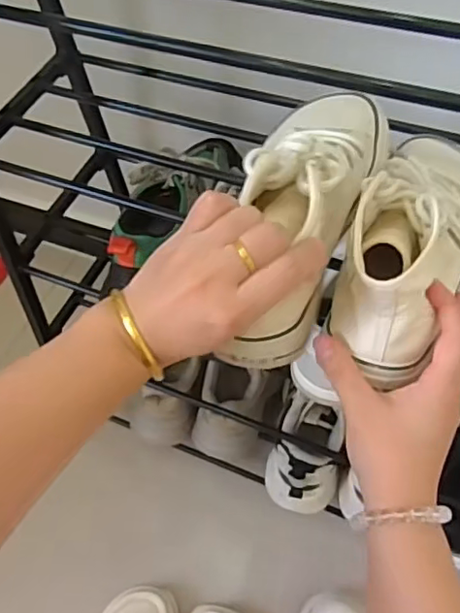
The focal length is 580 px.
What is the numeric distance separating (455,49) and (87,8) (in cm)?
38.2

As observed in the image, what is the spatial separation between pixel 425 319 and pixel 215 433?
503 millimetres

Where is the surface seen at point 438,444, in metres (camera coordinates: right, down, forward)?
(0.119, 0.079, 0.335)

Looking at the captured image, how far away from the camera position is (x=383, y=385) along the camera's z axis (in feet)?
1.192

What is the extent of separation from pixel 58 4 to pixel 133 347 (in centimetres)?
46.5

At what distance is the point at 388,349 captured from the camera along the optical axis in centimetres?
35.5

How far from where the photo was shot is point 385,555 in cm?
31.4

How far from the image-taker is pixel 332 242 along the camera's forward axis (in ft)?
1.282

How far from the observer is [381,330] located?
0.349m

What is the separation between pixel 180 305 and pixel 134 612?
58.3 cm

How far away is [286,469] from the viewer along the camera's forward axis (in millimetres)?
739

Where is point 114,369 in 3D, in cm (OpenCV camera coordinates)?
(-6.3, 3.4, 31.3)

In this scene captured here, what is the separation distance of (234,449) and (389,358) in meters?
0.493

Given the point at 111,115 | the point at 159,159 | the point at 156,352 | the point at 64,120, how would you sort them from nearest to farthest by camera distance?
1. the point at 156,352
2. the point at 159,159
3. the point at 64,120
4. the point at 111,115

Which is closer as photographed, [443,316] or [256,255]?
[256,255]

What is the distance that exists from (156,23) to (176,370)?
437 millimetres

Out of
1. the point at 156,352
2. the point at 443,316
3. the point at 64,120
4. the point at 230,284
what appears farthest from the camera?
the point at 64,120

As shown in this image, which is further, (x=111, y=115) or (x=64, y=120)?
(x=111, y=115)

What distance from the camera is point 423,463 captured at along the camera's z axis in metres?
0.327

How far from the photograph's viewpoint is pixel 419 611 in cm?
29.6

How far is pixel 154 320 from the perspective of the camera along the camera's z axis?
31.4 centimetres

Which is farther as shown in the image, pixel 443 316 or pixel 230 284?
pixel 443 316

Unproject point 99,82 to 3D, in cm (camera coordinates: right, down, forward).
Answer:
(-15.9, -27.2, 71.3)
